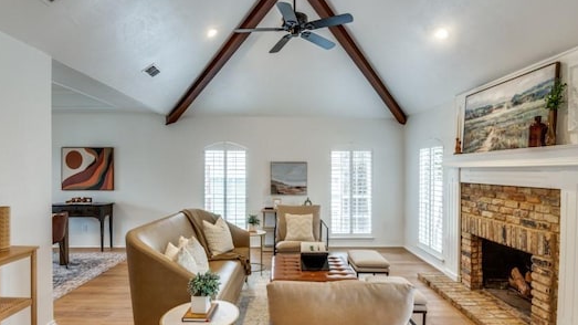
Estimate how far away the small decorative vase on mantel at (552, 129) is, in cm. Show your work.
Opposite edges: (552, 109), (550, 145)
Physical span ~ 33.8 cm
Apparent span = sqrt((552 - 550)**2 + (145 - 109)**2) = 36 px
Focal length ~ 350 px
Depth = focal length * physical span / apparent span = 350 * 33.8 / 36 = 328.6 cm
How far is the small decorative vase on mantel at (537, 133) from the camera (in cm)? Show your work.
Opposite edges: (538, 115), (537, 147)
Physical span ~ 30.6 cm
Apparent span = sqrt((538 - 537)**2 + (147 - 115)**2) = 32 px
Depth = focal length * physical span / apparent span = 350 * 30.6 / 32 = 334.7 cm
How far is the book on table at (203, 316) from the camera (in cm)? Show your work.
Opposite edges: (181, 317), (216, 310)
Physical span ~ 24.1 cm
Apparent span = sqrt((216 - 181)**2 + (317 - 310)**2) = 36 px
Depth = focal length * physical span / apparent span = 350 * 24.1 / 36 = 234.3 cm
